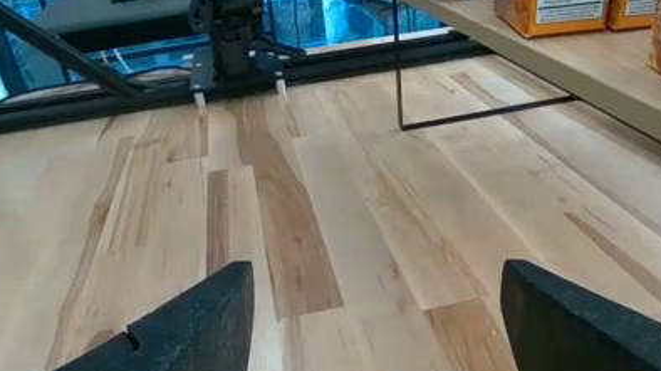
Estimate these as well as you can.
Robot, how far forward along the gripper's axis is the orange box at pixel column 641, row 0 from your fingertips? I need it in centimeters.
20.0
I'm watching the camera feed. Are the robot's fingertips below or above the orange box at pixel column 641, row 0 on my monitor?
below
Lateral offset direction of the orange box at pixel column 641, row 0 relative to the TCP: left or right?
right
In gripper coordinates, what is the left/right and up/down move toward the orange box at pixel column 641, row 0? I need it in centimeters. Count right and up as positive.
(14.9, 4.8)
